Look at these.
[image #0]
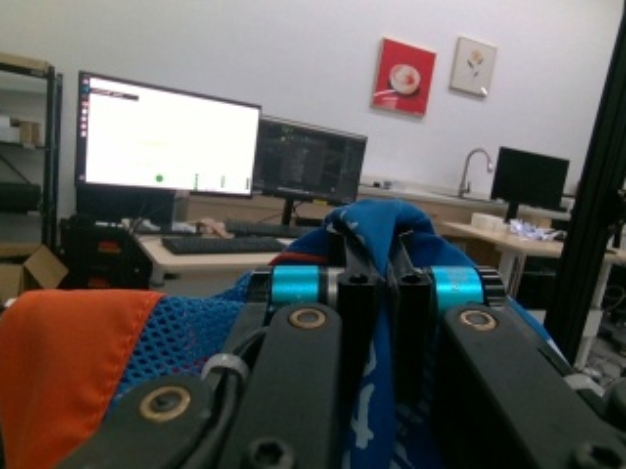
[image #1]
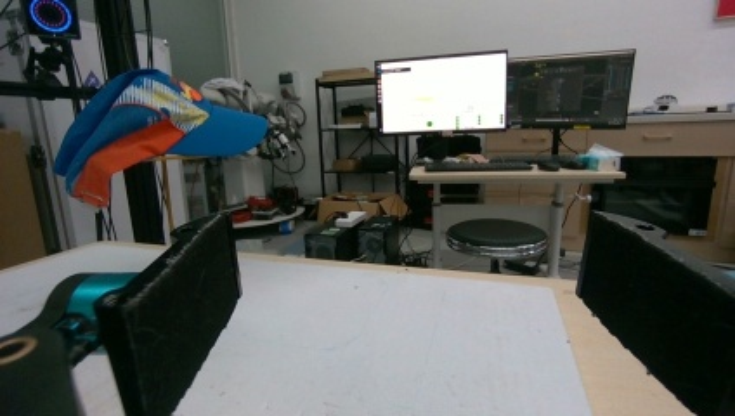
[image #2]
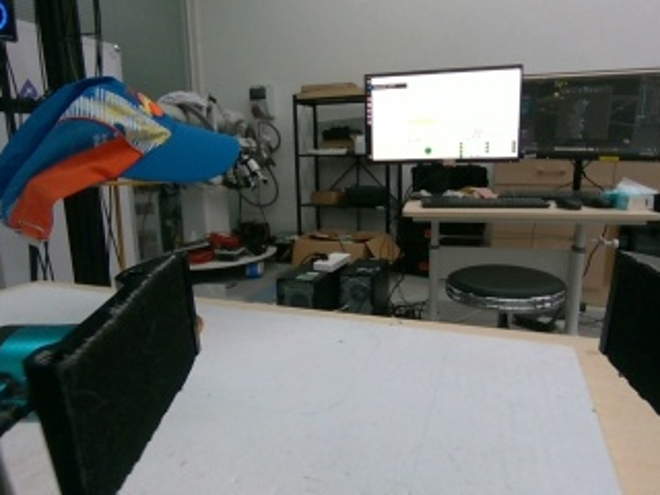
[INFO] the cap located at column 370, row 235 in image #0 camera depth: 0.4 feet
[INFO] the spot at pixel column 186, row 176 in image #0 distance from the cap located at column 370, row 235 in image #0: 5.0 feet
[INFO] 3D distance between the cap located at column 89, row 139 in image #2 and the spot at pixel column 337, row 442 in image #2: 1.1 feet
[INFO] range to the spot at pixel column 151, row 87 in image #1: 1.3 feet
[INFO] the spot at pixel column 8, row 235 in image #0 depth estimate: 8.4 feet
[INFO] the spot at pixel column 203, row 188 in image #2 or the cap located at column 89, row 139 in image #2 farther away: The spot at pixel column 203, row 188 in image #2
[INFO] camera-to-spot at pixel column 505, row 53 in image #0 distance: 11.3 feet
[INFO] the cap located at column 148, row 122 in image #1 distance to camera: 1.3 feet
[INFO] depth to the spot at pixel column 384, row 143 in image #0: 10.7 feet
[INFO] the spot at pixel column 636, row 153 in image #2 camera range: 5.1 feet
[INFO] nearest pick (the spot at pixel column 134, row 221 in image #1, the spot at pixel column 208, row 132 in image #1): The spot at pixel column 208, row 132 in image #1
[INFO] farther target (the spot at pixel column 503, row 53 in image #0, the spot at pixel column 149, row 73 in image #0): The spot at pixel column 503, row 53 in image #0
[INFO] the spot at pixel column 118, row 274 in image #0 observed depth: 8.0 feet
